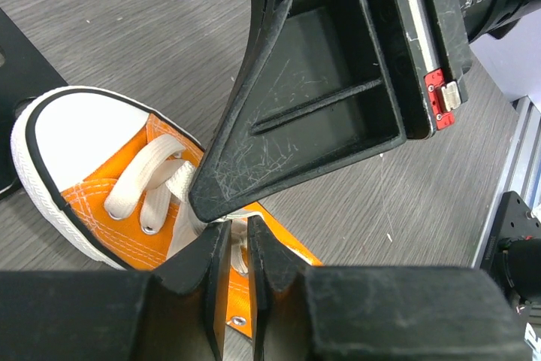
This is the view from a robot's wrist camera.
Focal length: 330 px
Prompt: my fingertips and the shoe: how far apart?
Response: 70 millimetres

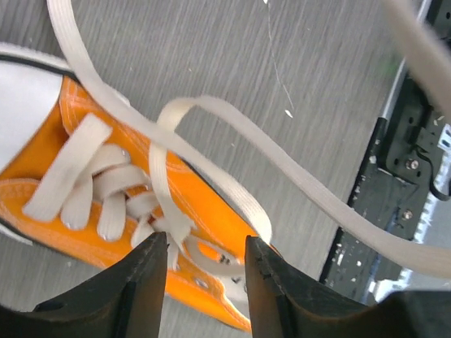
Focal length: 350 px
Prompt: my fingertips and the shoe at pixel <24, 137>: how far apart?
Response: 87 millimetres

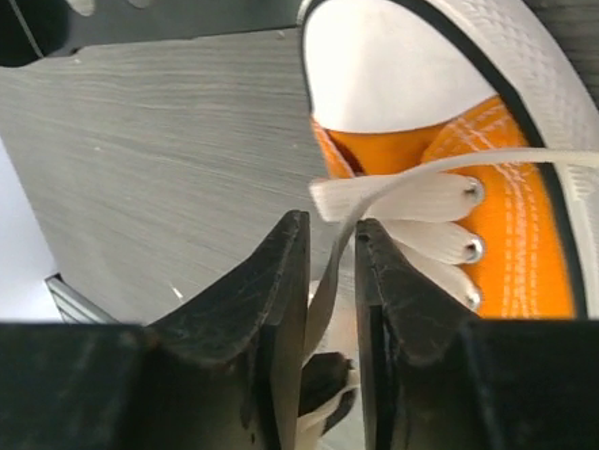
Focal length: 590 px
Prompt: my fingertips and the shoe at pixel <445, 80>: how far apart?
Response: 47 millimetres

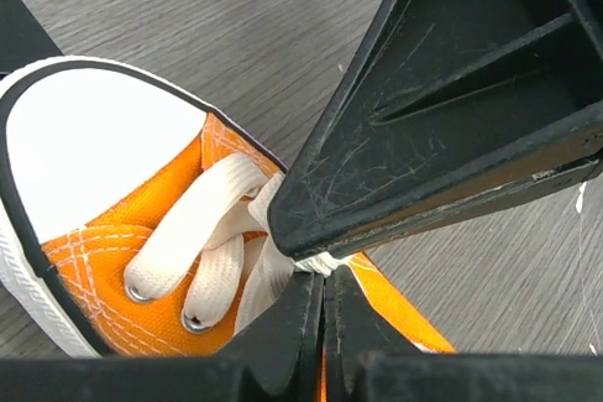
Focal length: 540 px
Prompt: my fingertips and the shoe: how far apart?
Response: 60 millimetres

